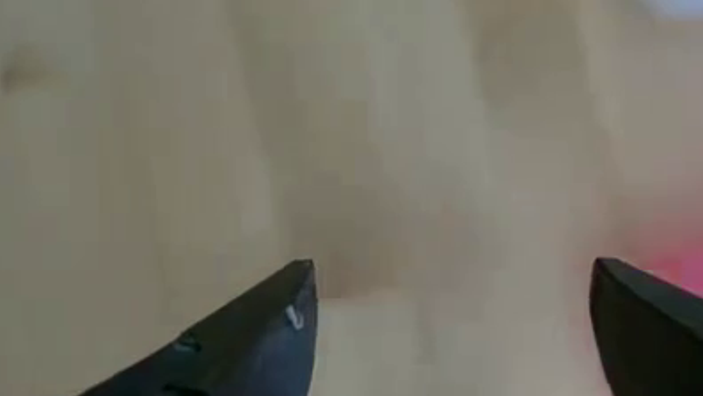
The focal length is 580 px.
In the real scene, the spot at (244, 325) and the spot at (174, 121) are separated by 6.9 inches, point to point.
In the real scene, the spot at (228, 109) and the spot at (109, 176) are separated by 2.1 inches, point to point.
In the real scene, the spot at (455, 22) and the spot at (20, 155) are separated by 7.2 inches, point to point.
Along the camera's viewing axis, the spot at (244, 325) is 3.1 inches out.
The picture puts the spot at (109, 176) at a depth of 9.4 inches.
Seen from the camera, the spot at (455, 22) lies at a depth of 9.2 inches.
